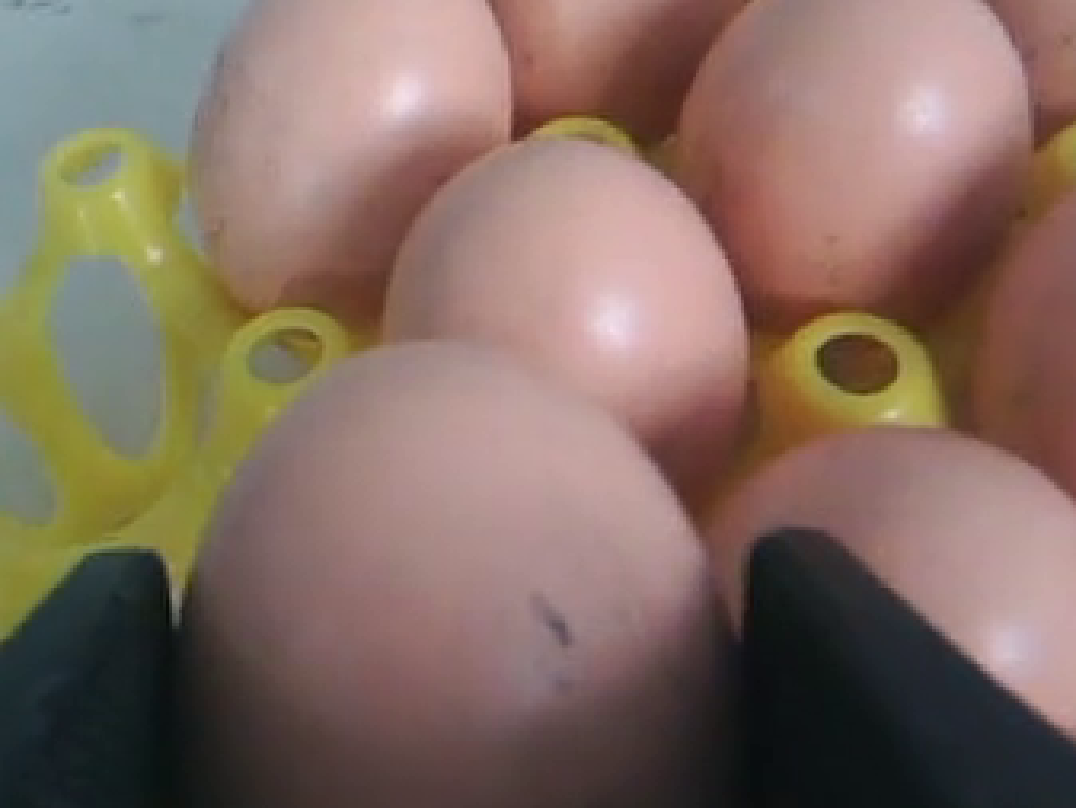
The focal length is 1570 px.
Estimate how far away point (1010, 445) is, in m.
0.172
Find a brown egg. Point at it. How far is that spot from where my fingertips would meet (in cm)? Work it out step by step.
Where the fingertips would meet: pixel (456, 663), depth: about 12.0 cm
Brown egg: pixel (458, 720), depth: about 9.8 cm
Forward = object depth - fingertip depth = 9.8 - 12.0 = -2.2 cm
Right of the fingertips: about 0.0 cm
Down from the fingertips: about -0.3 cm
Distance = sqrt(forward^2 + right^2 + down^2) = sqrt((-2.2)^2 + 0.0^2 + (-0.3)^2) = 2.2 cm
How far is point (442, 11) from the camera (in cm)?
20.2
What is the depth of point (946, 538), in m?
0.140
